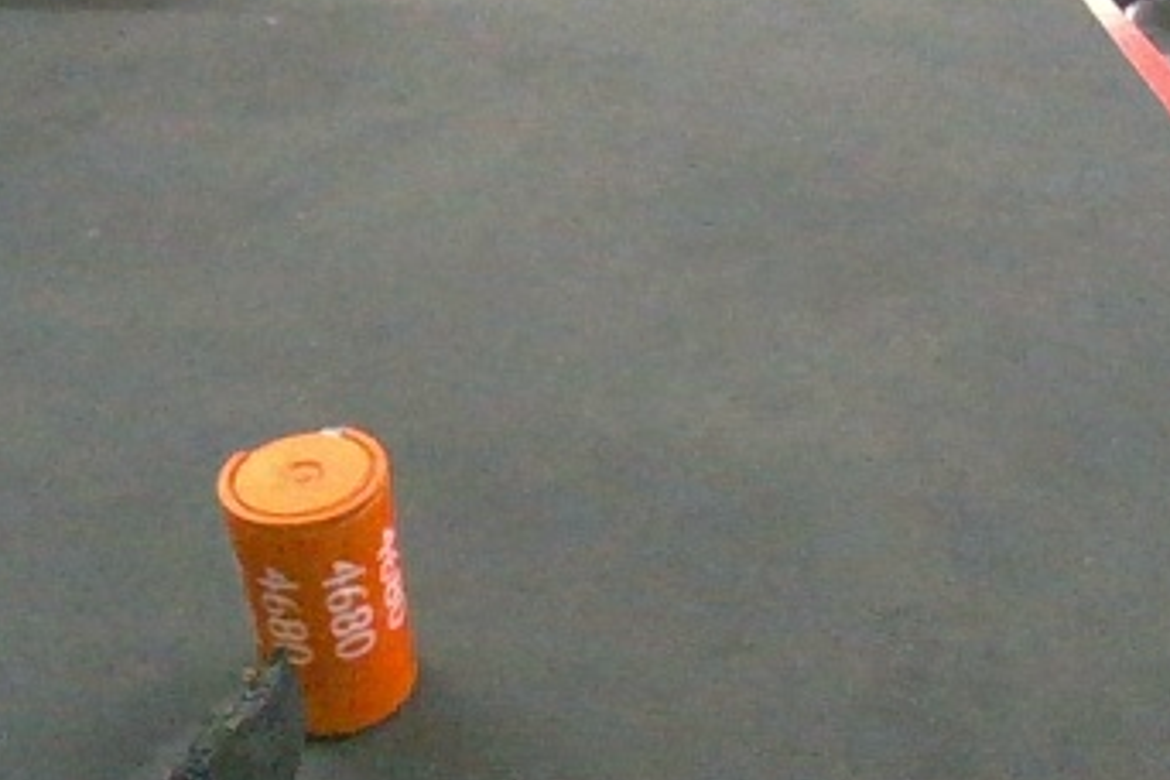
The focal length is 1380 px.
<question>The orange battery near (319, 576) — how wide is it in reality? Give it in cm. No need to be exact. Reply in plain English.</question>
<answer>A gripper closing on the orange battery near (319, 576) needs an opening of about 4 centimetres.</answer>
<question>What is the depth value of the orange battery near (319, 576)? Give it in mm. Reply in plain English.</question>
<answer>From the viewpoint of this photo, the orange battery near (319, 576) is 367 millimetres away.</answer>
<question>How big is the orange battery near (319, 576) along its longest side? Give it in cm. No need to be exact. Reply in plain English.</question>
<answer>The longest measurement of the orange battery near (319, 576) is around 9 centimetres.</answer>
